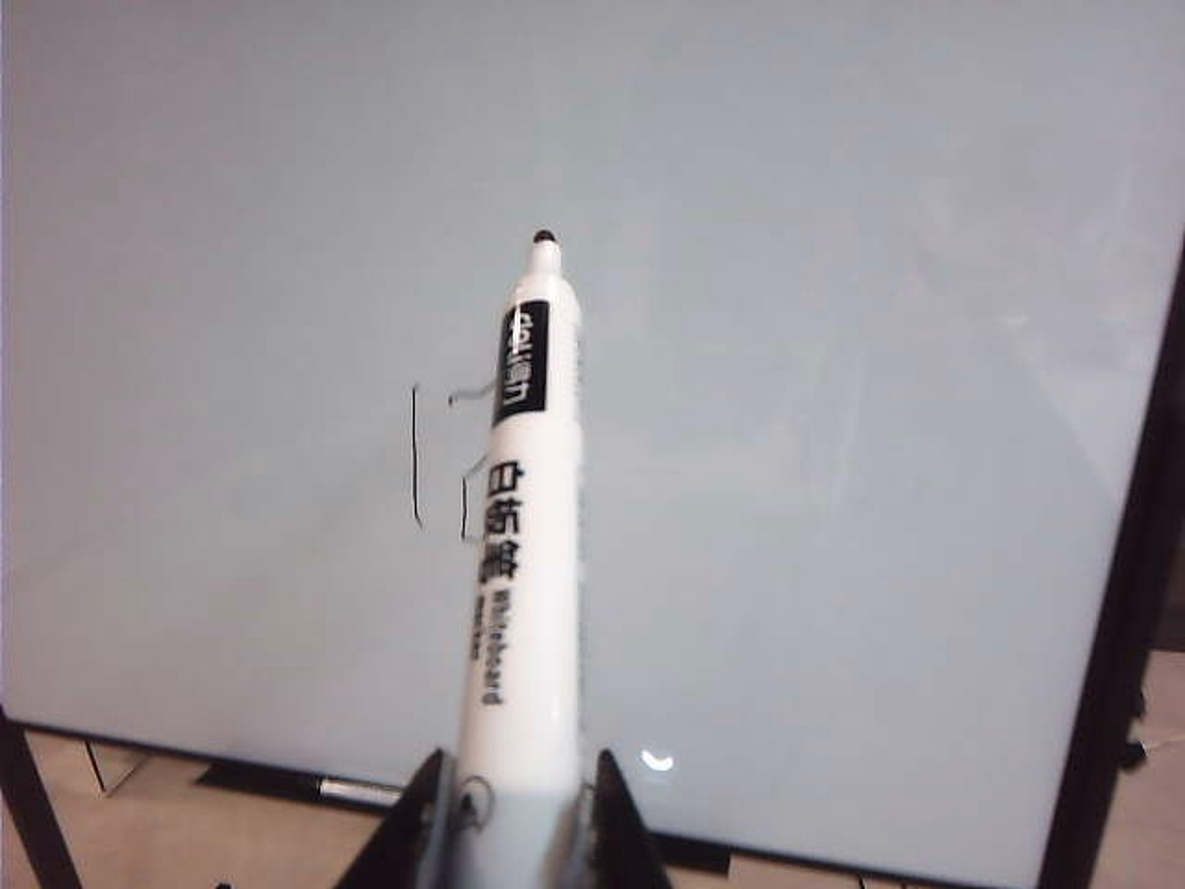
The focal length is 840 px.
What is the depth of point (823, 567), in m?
0.692
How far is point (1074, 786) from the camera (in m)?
0.703
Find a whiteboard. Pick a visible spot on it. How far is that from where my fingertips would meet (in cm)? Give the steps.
Where the fingertips would meet: pixel (524, 769), depth ≈ 9.6 cm
Whiteboard: pixel (834, 371), depth ≈ 62.9 cm
Forward = object depth - fingertip depth = 62.9 - 9.6 = 53.3 cm
Right of the fingertips ≈ 18.1 cm
Down from the fingertips ≈ -9.0 cm
Total distance = √(forward² + right² + down²) = √(53.3² + 18.1² + (-9.0)²) = 57.0 cm
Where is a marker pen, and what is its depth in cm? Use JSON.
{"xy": [523, 554], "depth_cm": 12.0}
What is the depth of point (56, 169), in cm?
73.5
